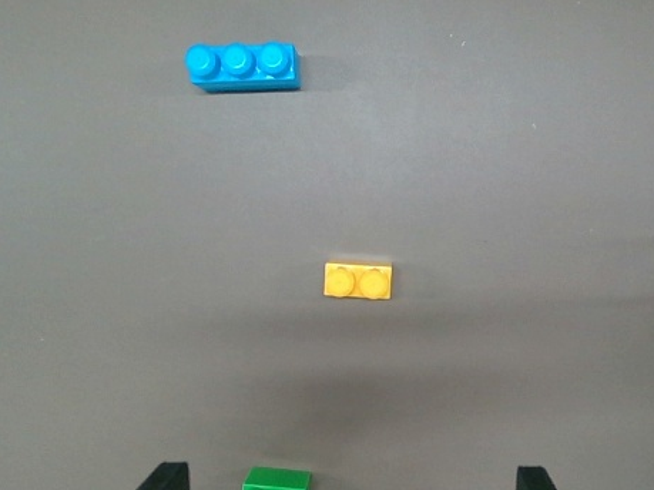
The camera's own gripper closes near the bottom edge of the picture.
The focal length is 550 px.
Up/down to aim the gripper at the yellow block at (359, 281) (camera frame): Up.
